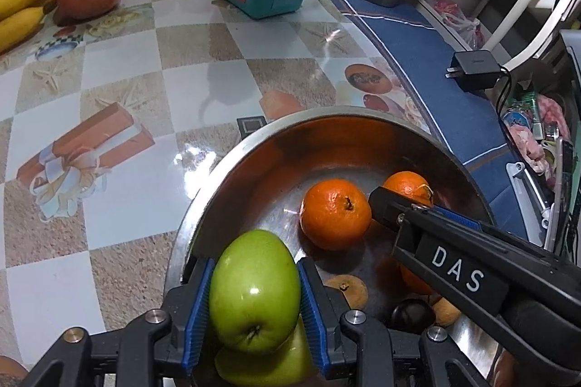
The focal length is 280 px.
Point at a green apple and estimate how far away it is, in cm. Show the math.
Location: (255, 279)
Edge pixels: (209, 291), (300, 291)
Size in pixels = 300 - 209 = 91 px
Real size ≈ 3.2 cm
Depth = focal length * real size / size in pixels = 280 * 3.2 / 91 = 9.8 cm
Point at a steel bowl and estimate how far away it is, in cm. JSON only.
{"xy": [258, 187], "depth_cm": 15.4}
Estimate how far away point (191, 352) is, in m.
0.07
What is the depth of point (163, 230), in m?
0.15
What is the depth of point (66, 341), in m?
0.06
